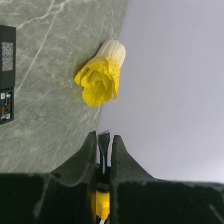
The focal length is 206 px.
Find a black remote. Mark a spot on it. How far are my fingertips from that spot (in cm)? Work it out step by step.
Where the fingertips would meet: at (108, 137), depth ≈ 14.9 cm
Black remote: at (3, 75), depth ≈ 30.2 cm
Ahead = object depth − fingertip depth = 30.2 − 14.9 = 15.3 cm
Right of the fingertips ≈ -16.1 cm
Down from the fingertips ≈ -7.4 cm
Distance = √(ahead² + right² + down²) = √(15.3² + (-16.1)² + (-7.4)²) = 23.4 cm
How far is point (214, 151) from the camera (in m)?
0.708
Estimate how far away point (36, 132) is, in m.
0.436
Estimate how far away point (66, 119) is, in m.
0.543
